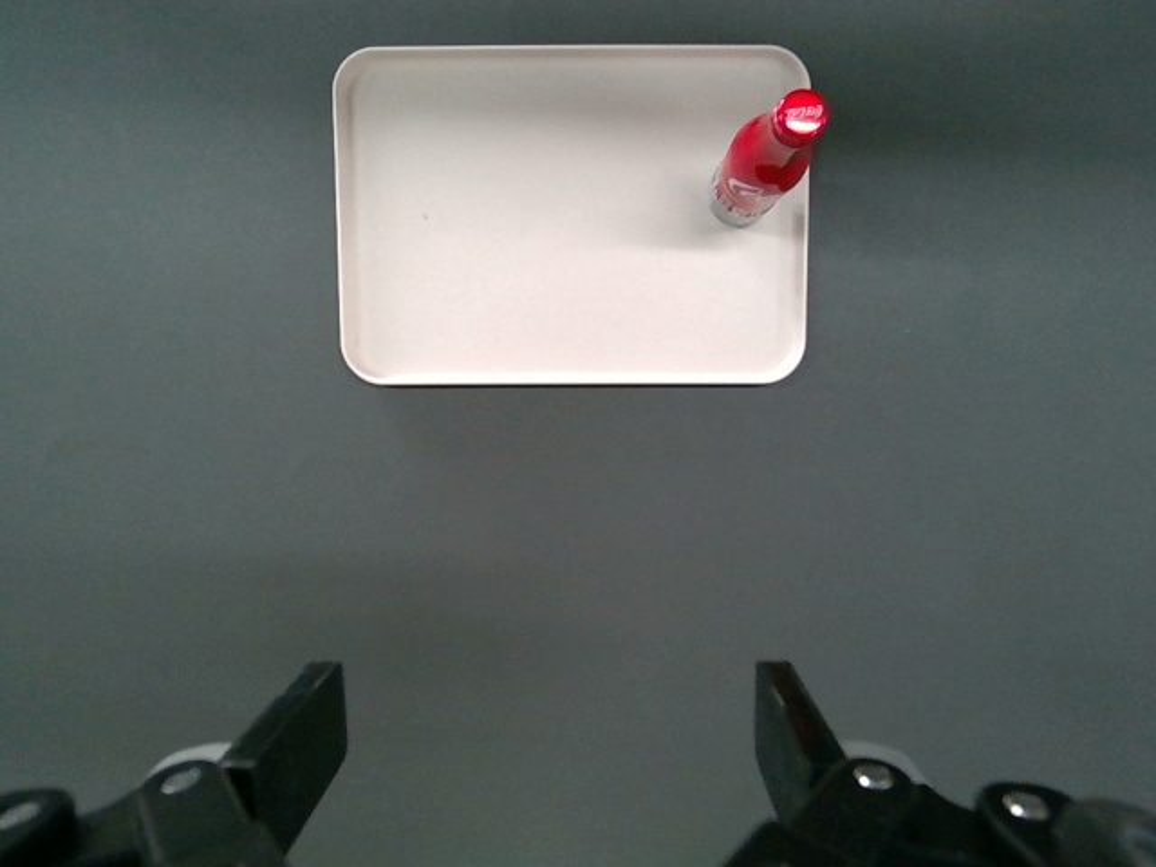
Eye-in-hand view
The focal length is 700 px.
**Question:** Please estimate the real-world length of the tray located at (531, 239), taking its longest visible dimension.
**Answer:** It comes to about 14.8 inches.

**Question:** how wide would u say the tray located at (531, 239) is
**Answer:** About 10.4 inches, judging by the image.

**Question:** the depth at the bottle located at (764, 163)?
**Answer:** Looks like 16.8 inches.

